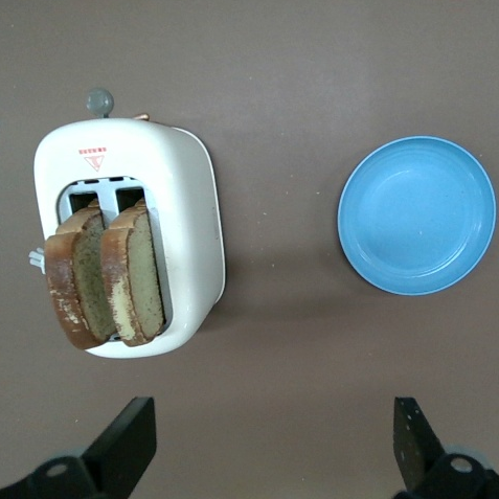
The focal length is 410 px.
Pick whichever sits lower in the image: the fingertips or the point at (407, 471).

the point at (407, 471)

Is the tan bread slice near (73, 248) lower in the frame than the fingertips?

no

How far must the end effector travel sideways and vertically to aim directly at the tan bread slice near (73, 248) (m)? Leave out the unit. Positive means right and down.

[-0.161, -0.053]

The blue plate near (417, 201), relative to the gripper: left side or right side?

right

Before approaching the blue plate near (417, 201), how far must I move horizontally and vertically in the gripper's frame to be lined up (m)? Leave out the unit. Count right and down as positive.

[0.158, -0.096]

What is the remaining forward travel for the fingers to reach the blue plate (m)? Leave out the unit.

0.363

